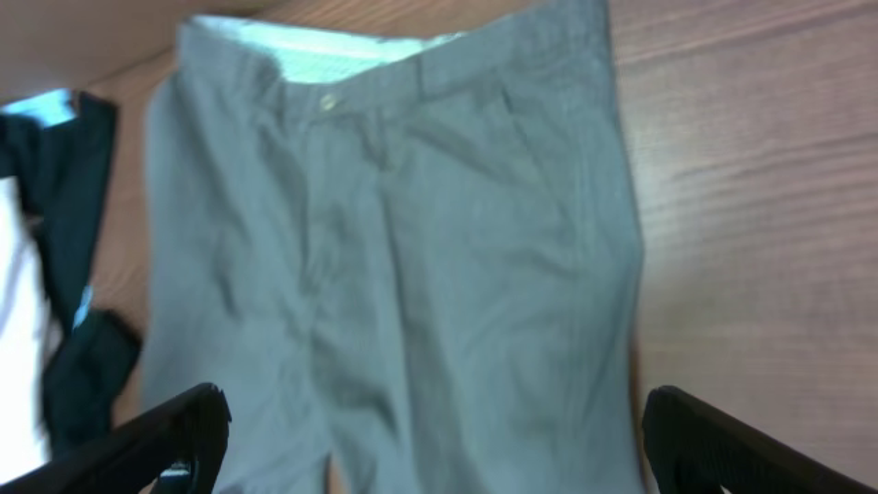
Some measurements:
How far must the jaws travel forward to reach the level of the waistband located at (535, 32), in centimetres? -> 34 cm
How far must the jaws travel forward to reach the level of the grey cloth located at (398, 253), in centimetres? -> 30 cm
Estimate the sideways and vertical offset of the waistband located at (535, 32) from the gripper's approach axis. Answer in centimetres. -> Right 8 cm, up 8 cm
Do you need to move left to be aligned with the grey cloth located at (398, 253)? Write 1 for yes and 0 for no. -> 1
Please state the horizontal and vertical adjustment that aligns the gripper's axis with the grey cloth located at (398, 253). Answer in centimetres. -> Left 4 cm, down 11 cm
